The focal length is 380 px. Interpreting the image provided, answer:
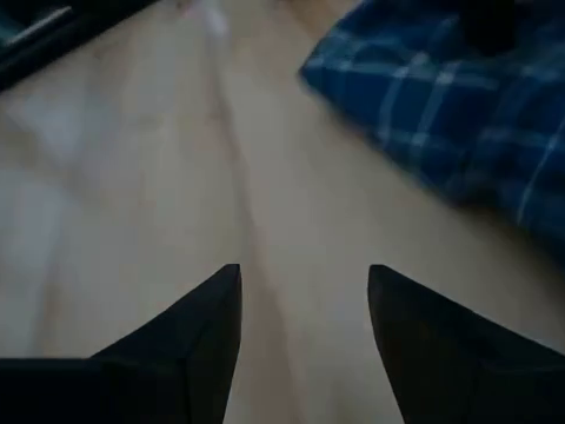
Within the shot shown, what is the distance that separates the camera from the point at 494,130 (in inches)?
5.34

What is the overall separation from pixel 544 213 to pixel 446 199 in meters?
0.05

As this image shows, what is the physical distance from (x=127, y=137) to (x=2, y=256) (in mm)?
124

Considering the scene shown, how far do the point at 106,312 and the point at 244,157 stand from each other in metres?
0.11

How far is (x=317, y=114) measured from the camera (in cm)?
22.5

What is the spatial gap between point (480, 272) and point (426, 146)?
2.08 inches

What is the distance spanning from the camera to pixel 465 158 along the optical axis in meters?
0.15

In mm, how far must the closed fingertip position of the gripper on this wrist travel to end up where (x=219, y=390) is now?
41

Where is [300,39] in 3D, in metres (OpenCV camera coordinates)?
(0.013, -0.127, 0.281)

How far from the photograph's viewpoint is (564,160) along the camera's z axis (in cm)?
11.3

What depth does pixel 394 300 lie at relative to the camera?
0.09 metres

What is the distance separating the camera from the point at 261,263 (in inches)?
7.03

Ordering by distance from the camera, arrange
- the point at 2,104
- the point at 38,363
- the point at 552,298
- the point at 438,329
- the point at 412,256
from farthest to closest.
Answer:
the point at 2,104 → the point at 412,256 → the point at 552,298 → the point at 438,329 → the point at 38,363

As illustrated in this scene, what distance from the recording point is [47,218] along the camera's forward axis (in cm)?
27.3

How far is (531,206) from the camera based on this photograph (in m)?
0.12

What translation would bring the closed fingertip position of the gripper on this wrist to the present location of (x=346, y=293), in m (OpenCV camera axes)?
(0.018, 0.014, 0.045)

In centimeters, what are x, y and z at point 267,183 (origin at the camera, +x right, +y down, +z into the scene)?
(-0.8, -1.6, 20.8)

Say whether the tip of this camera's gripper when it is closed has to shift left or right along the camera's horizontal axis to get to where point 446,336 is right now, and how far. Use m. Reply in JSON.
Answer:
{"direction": "right", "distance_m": 0.021}

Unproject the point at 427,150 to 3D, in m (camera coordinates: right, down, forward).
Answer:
(0.059, -0.025, 0.156)

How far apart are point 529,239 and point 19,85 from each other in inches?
22.49

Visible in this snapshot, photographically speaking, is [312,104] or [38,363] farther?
[312,104]

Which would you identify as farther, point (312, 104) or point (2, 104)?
point (2, 104)

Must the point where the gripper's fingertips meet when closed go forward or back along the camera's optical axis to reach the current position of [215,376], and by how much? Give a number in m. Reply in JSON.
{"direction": "back", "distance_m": 0.034}

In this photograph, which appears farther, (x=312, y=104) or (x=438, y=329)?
(x=312, y=104)

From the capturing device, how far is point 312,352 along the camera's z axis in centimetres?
14.6

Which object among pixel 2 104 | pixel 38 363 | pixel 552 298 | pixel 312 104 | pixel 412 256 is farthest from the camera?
pixel 2 104

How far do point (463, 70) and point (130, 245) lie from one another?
19.0 centimetres
